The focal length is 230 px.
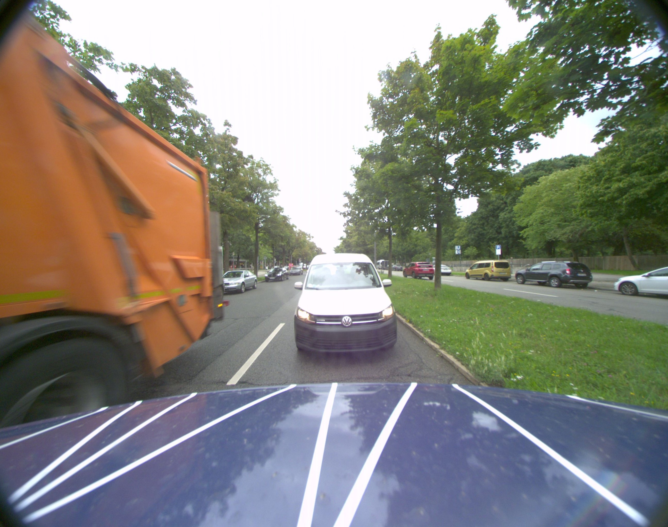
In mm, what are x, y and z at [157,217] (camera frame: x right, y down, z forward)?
(-2151, -591, 2834)

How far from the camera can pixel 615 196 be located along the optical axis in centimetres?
1414

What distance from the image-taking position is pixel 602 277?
1975cm

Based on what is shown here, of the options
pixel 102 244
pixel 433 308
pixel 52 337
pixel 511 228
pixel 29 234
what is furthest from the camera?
pixel 511 228

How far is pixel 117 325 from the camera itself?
2.07 meters

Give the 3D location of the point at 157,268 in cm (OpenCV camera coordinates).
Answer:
(-210, 3, 278)

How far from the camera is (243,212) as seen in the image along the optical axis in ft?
60.9

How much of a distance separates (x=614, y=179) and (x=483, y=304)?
609 inches

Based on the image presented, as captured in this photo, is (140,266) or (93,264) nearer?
(93,264)

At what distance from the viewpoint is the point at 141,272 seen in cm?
252

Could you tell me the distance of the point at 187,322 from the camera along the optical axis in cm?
328

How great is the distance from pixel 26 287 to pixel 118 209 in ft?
3.05

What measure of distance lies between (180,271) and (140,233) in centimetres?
81

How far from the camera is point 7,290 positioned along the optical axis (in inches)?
57.2

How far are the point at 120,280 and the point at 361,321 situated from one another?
2853 mm

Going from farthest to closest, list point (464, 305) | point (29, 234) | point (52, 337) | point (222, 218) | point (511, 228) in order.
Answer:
point (511, 228) → point (222, 218) → point (464, 305) → point (52, 337) → point (29, 234)

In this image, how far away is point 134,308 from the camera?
2370 mm

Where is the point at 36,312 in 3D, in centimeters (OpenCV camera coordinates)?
(-204, 31, 160)

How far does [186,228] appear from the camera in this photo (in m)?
3.40

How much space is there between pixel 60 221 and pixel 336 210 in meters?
16.4

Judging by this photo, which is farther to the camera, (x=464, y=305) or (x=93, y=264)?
(x=464, y=305)

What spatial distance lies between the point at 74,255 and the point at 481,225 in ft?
210

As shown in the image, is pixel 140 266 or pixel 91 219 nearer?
pixel 91 219
